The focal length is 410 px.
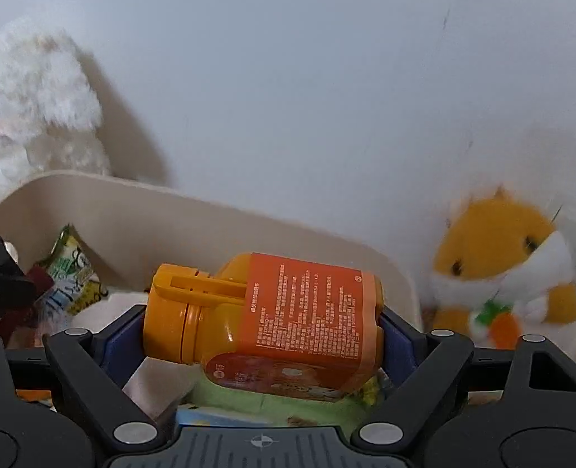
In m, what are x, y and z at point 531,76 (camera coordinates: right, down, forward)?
(0.179, -0.111, 0.249)

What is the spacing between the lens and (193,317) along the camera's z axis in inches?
4.58

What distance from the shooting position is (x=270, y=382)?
0.395 feet

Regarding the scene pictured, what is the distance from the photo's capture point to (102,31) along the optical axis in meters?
0.320

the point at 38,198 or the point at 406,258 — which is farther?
the point at 406,258

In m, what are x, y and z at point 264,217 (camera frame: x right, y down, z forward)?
(-0.016, -0.011, 0.286)

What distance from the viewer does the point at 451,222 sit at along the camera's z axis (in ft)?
1.104

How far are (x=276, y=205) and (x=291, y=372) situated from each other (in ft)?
0.925

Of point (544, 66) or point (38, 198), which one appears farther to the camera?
point (38, 198)

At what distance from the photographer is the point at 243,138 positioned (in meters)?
0.353

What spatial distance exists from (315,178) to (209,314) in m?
0.256

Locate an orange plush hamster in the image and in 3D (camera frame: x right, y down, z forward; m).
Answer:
[509,271], at (0.153, 0.027, 0.258)

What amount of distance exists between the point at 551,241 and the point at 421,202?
0.117 metres

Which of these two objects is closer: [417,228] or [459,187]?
[459,187]

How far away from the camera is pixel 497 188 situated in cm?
31.1

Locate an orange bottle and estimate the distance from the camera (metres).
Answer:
(275, 315), 0.115 metres

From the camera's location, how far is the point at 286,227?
0.286 metres

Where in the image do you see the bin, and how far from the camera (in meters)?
(208, 210), 0.290 meters

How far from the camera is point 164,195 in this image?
0.289 meters

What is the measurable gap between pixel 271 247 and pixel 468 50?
20.2 centimetres
